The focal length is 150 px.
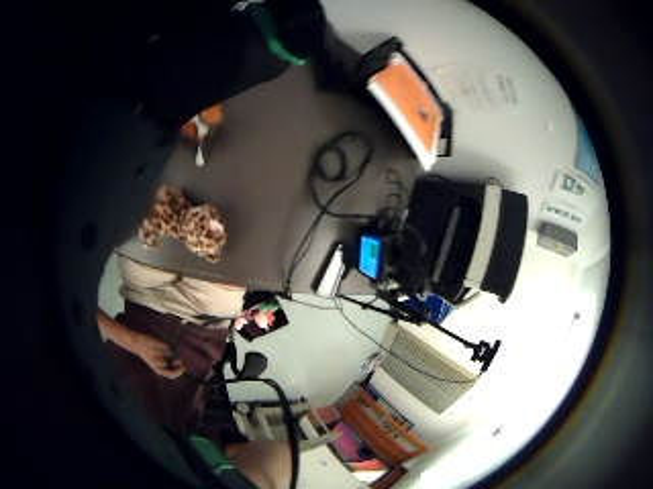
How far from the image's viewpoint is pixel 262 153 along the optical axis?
25.6 cm

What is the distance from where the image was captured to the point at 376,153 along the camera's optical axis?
39.3 centimetres

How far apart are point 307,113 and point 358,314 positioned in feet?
6.764

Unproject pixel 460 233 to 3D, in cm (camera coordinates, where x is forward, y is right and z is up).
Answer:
(64.7, 66.5, 1.2)

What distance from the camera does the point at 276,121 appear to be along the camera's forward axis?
251mm

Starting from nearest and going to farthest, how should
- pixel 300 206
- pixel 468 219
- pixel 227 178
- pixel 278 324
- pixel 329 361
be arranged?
pixel 227 178
pixel 300 206
pixel 468 219
pixel 278 324
pixel 329 361

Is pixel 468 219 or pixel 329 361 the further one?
pixel 329 361

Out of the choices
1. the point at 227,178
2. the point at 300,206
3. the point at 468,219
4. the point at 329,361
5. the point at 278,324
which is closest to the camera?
the point at 227,178

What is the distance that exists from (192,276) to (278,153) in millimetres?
297

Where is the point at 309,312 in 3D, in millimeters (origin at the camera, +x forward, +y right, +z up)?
(1393, -217, -753)

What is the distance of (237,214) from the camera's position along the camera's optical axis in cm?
25.8

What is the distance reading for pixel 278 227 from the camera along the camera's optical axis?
0.305 metres

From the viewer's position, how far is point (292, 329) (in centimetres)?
133.3

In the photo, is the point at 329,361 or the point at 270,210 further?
the point at 329,361

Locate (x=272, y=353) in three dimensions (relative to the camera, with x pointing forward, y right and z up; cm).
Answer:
(126.5, -60.5, -121.5)

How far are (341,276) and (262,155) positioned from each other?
34.2 centimetres

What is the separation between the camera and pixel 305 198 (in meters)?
0.321

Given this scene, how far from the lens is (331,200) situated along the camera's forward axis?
12.31 inches

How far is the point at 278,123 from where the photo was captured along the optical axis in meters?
0.254

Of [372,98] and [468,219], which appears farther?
[468,219]

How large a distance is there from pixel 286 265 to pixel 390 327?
2840 mm

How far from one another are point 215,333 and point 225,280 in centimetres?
26.6

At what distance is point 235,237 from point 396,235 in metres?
0.343
